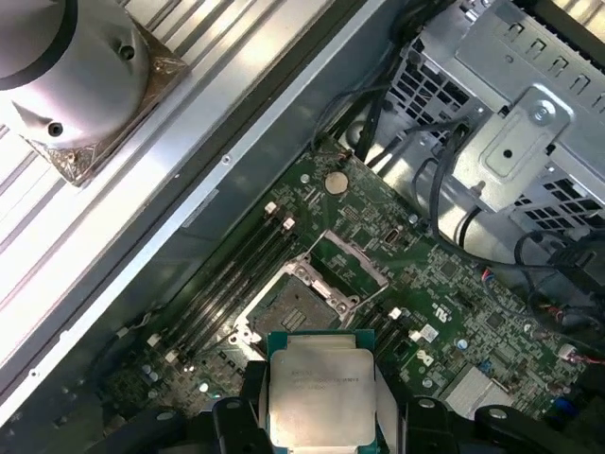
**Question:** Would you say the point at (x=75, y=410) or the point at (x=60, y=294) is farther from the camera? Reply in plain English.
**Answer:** Checking the point at (x=75, y=410) against the point at (x=60, y=294), the farther from the camera turns out to be the point at (x=60, y=294).

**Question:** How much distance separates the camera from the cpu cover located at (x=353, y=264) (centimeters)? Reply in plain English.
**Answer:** The cpu cover located at (x=353, y=264) has a depth from the camera of 32.6 centimeters.

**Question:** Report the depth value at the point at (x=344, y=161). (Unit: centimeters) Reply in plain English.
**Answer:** In this image, the depth of the point at (x=344, y=161) is roughly 32.5 centimeters.

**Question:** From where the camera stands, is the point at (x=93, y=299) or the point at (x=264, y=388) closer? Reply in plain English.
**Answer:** Measured from the camera, the closer of the point at (x=93, y=299) and the point at (x=264, y=388) is the point at (x=264, y=388).

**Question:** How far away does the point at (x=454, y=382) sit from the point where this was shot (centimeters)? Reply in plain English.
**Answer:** The camera is separated from the point at (x=454, y=382) by 31.3 centimeters.

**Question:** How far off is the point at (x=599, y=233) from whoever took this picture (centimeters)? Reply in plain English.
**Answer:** The camera is separated from the point at (x=599, y=233) by 26.9 centimeters.

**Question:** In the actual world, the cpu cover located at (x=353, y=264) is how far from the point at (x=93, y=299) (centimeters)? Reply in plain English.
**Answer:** Going straight from the cpu cover located at (x=353, y=264) to the point at (x=93, y=299) covers 20.7 centimeters.

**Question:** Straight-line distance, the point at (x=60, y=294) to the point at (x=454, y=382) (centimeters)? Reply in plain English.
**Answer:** The distance from the point at (x=60, y=294) to the point at (x=454, y=382) is 36.6 centimeters.

